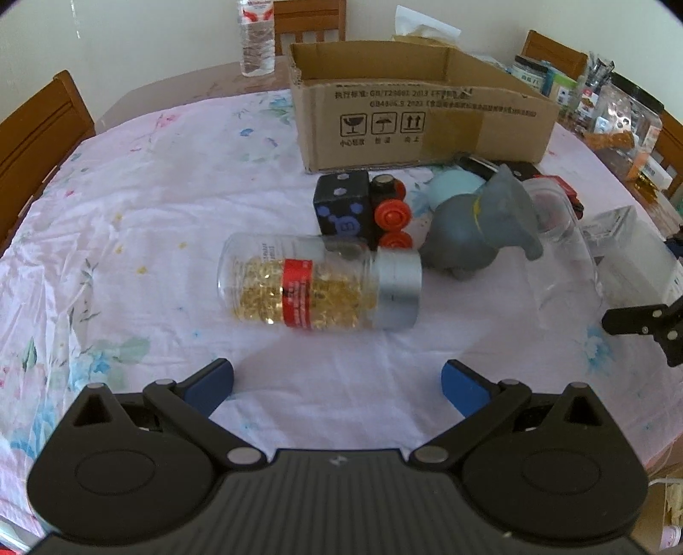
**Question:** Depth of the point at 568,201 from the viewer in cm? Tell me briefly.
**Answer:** 16.9 centimetres or so.

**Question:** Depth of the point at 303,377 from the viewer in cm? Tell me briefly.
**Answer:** 14.9 centimetres or so.

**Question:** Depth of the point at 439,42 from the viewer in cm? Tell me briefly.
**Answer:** 44.8 centimetres or so.

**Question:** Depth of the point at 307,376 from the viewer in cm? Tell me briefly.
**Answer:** 14.9 centimetres or so.

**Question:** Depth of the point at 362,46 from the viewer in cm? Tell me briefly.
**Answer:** 35.1 centimetres or so.

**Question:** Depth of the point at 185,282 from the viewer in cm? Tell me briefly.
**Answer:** 18.3 centimetres or so.

